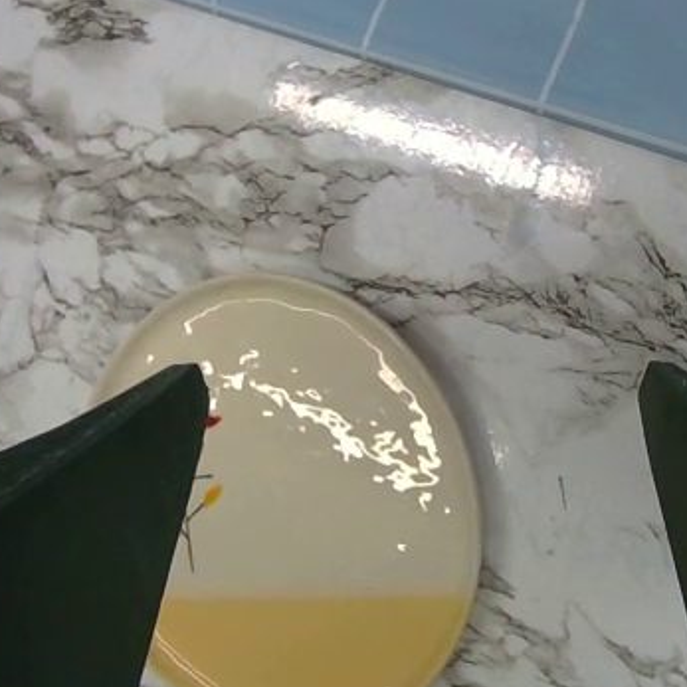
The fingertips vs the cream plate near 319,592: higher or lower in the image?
The fingertips are higher in the image.
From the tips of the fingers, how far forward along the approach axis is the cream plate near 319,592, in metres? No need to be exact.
0.03 m from the fingertips.
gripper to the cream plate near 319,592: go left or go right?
From what I can see, left.
